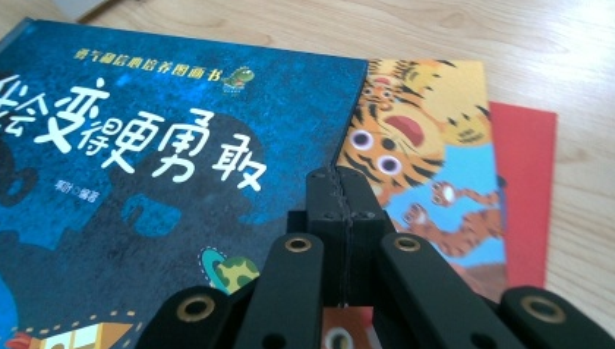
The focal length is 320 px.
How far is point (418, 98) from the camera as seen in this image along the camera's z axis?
131 mm

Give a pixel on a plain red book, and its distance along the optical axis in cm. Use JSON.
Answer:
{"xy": [526, 197], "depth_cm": 11.7}

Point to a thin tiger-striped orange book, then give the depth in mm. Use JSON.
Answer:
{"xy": [428, 153], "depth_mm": 119}

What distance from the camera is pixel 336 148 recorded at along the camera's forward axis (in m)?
0.117

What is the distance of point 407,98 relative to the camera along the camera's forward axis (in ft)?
0.433

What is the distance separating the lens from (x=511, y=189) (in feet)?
0.390

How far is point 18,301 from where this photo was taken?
0.097m

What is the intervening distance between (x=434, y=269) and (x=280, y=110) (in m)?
0.090

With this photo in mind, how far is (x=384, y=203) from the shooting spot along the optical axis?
113 millimetres

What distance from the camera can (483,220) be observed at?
0.104 metres

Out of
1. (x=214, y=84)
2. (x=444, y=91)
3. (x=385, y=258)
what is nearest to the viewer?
(x=385, y=258)

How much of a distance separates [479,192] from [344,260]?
2.44 inches

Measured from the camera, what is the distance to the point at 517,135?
129 mm

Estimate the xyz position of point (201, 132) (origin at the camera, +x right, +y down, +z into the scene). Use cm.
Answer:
(-4.5, -1.8, 13.3)

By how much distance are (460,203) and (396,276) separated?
60 mm

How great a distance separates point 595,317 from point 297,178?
10.8 centimetres

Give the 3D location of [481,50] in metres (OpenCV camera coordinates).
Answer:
(0.091, -0.065, 0.167)

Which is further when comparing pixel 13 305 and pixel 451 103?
pixel 451 103

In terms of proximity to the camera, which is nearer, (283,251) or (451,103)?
(283,251)
